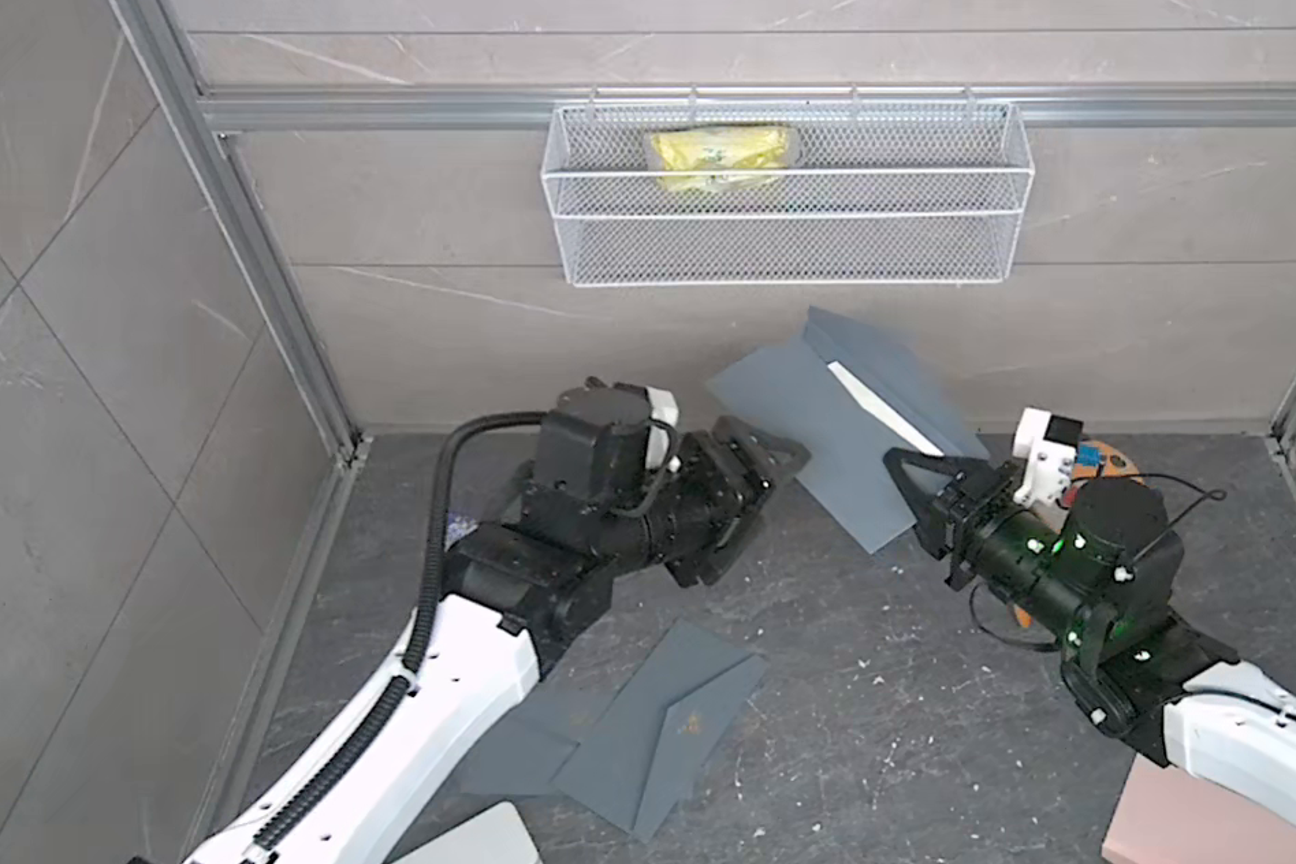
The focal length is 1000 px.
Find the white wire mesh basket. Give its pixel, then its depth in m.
(885, 205), 0.899 m
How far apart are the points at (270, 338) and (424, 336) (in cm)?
16.5
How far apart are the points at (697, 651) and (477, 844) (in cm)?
28.4
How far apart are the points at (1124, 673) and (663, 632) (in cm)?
53.9
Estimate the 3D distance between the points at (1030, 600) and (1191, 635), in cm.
10.3
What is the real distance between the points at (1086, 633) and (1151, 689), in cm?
6.2
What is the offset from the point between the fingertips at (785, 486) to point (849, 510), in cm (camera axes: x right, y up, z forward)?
4.8, -1.9, -1.5
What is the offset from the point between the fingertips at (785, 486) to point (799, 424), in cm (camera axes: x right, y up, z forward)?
1.1, 5.0, 3.4
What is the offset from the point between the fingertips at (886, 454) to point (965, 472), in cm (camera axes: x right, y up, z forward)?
5.3, -1.5, -4.1
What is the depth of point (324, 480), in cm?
126.0
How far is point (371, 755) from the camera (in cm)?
46.8
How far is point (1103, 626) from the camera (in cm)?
62.2
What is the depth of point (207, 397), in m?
1.021
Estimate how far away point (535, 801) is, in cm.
93.4
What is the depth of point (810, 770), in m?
0.949
